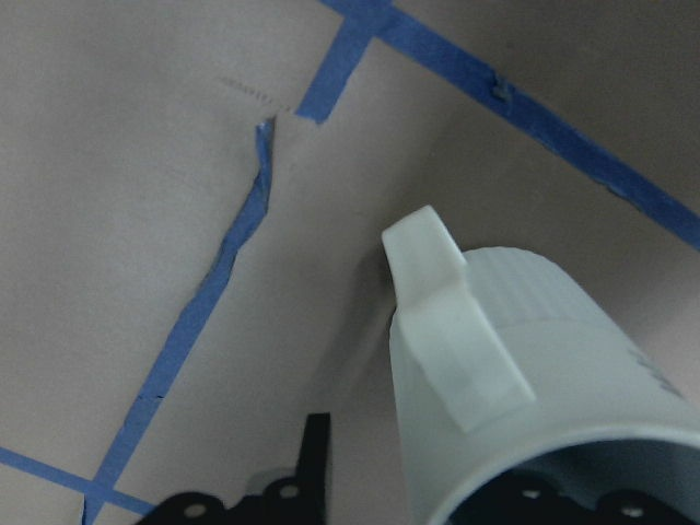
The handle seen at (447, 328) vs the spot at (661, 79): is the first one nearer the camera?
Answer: yes
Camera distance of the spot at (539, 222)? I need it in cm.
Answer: 18.4
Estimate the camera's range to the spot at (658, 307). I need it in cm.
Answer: 20.2
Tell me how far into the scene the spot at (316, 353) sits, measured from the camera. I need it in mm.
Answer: 207
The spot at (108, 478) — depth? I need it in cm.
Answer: 23.5
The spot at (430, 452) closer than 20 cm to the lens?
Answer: yes
